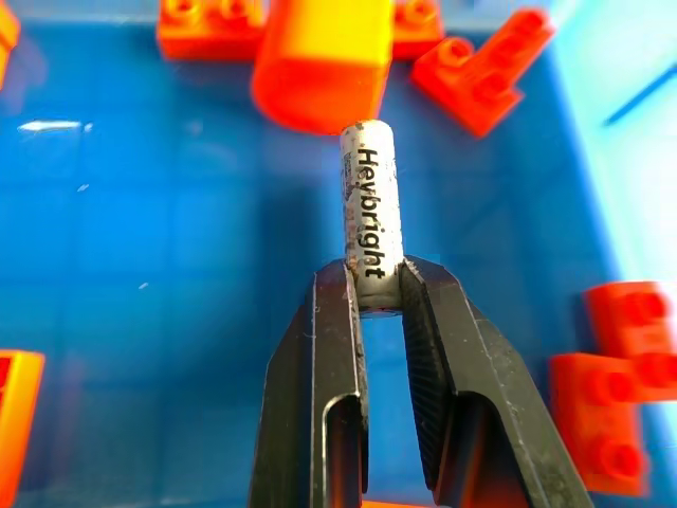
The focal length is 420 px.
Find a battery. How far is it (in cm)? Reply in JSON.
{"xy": [374, 254], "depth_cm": 9.2}
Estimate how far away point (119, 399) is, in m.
0.098
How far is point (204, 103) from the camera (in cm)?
12.3
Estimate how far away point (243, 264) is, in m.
0.109
